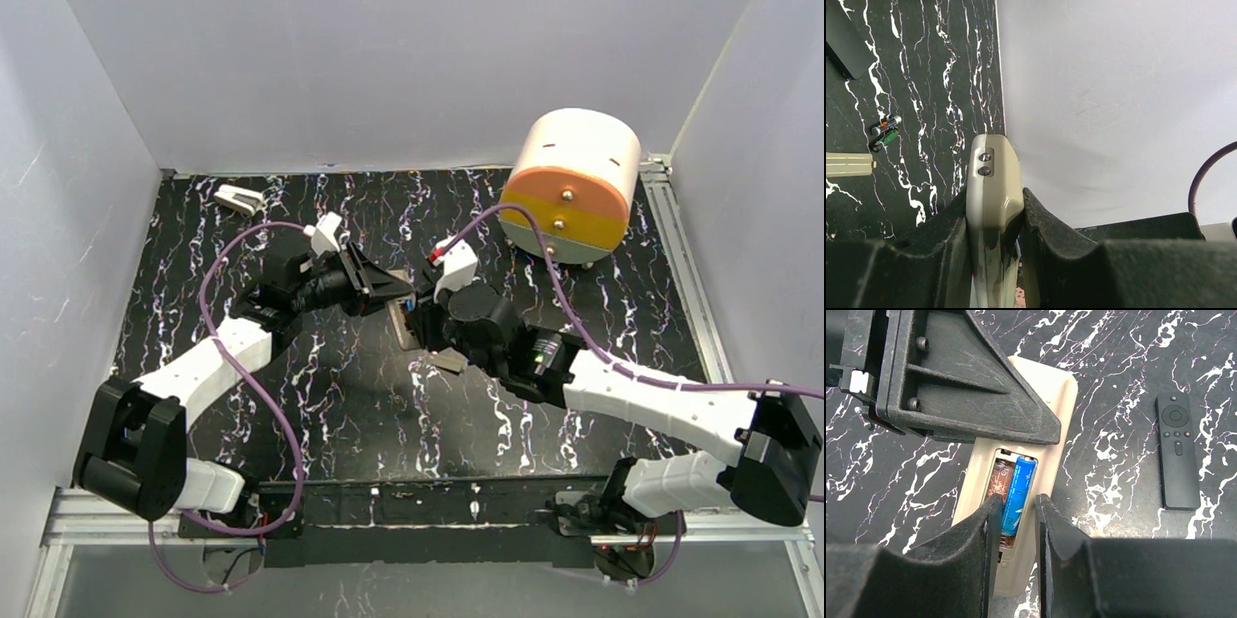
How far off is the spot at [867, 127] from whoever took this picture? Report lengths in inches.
The distance from the camera to the spot at [867, 127] is 11.6 inches.
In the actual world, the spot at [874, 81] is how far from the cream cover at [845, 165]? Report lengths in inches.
Straight-line distance, the spot at [874, 81] to the cream cover at [845, 165]: 4.0 inches.
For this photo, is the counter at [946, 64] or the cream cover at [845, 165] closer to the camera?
In the depth comparison of the counter at [946, 64] and the cream cover at [845, 165], the closer one is the cream cover.
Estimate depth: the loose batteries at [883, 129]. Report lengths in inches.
The depth at the loose batteries at [883, 129] is 12.0 inches.
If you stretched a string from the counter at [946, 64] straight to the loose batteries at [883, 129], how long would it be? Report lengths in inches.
Between the counter at [946, 64] and the loose batteries at [883, 129], the distance is 7.2 inches.
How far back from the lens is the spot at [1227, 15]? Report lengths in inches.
From where the picture was taken, the spot at [1227, 15] is about 22.8 inches away.
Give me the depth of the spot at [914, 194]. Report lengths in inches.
In camera coordinates, the spot at [914, 194] has a depth of 15.1 inches.
